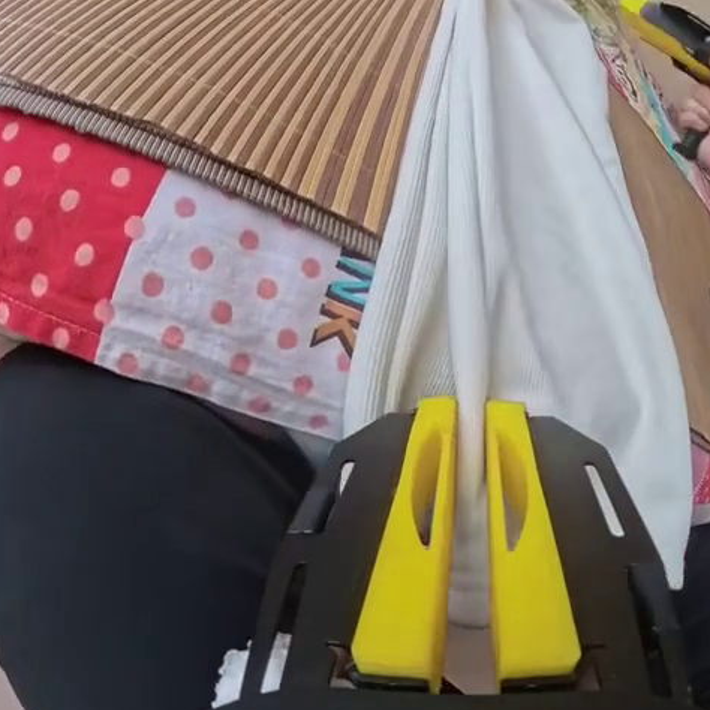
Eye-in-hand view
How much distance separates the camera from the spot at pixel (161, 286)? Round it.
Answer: 17 centimeters
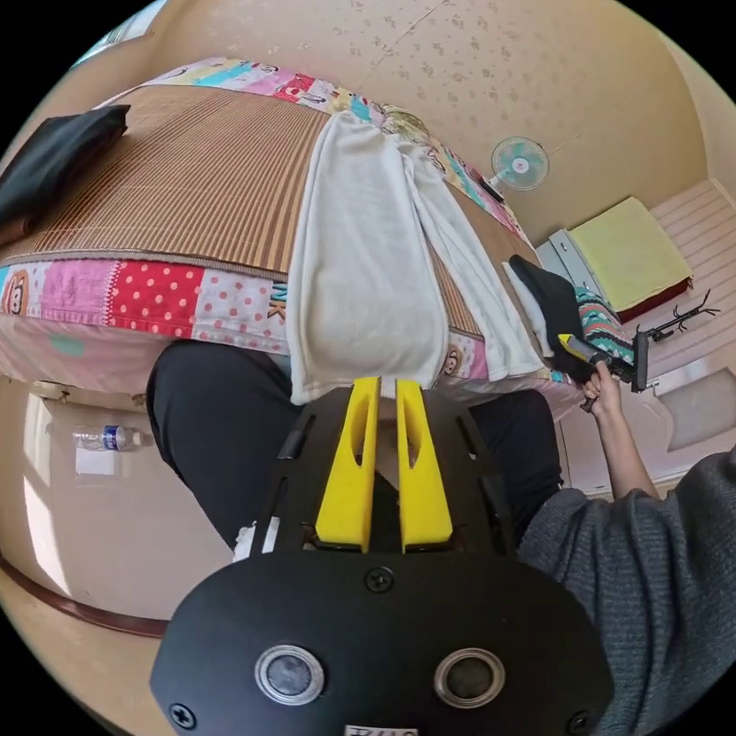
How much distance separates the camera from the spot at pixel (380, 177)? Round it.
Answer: 50 centimeters
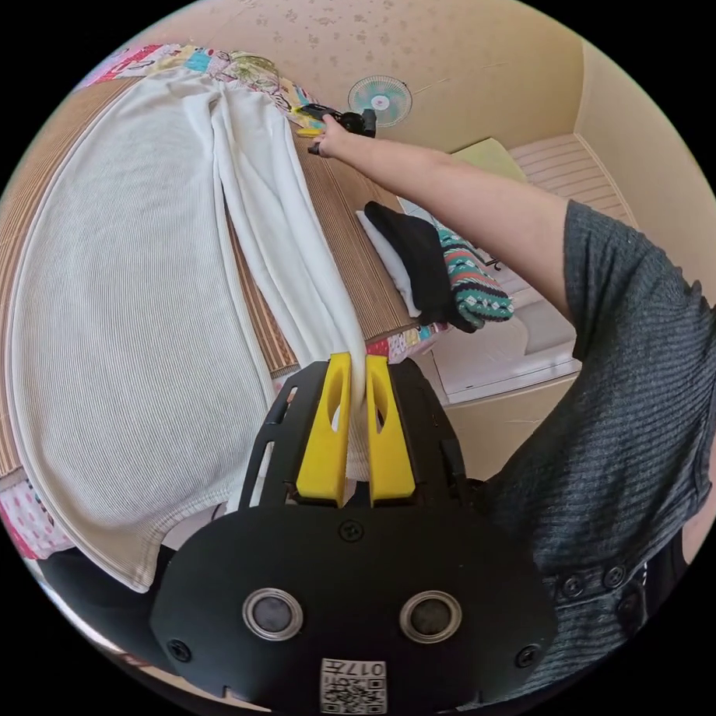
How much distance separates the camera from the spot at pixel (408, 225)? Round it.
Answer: 58 centimeters
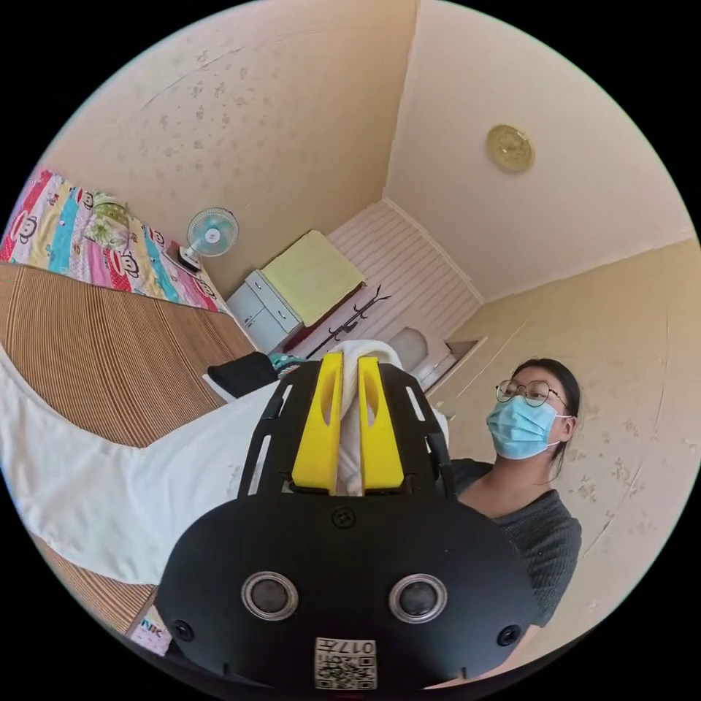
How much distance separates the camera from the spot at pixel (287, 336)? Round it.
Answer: 208 centimeters
